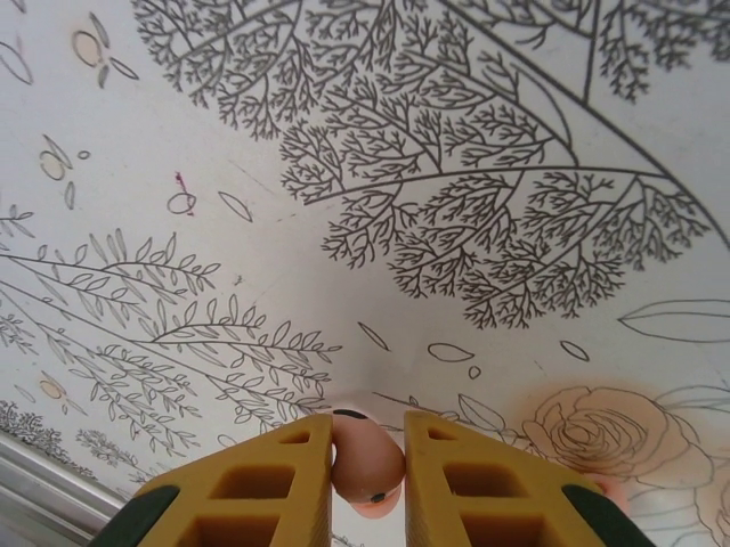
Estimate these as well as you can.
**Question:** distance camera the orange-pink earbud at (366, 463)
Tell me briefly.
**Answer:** The orange-pink earbud at (366, 463) lies at roughly 0.085 meters from the camera.

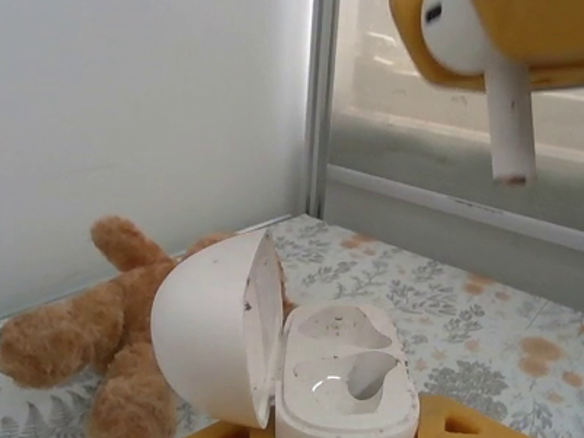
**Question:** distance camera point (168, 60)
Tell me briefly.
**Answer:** Point (168, 60) lies at roughly 0.765 meters from the camera.

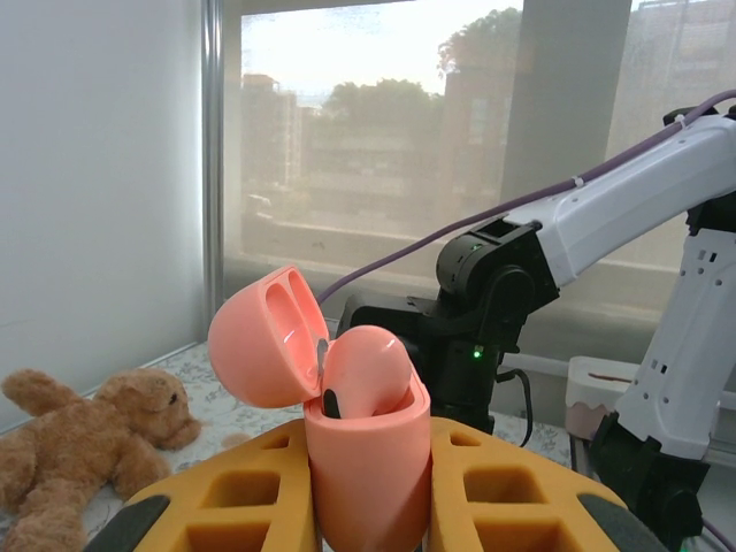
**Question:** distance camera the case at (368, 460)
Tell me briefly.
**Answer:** The case at (368, 460) lies at roughly 0.066 meters from the camera.

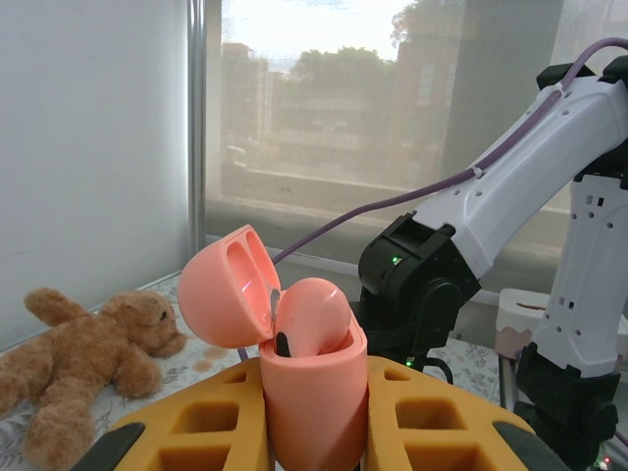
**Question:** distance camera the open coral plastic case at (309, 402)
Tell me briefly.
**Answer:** The open coral plastic case at (309, 402) lies at roughly 0.068 meters from the camera.

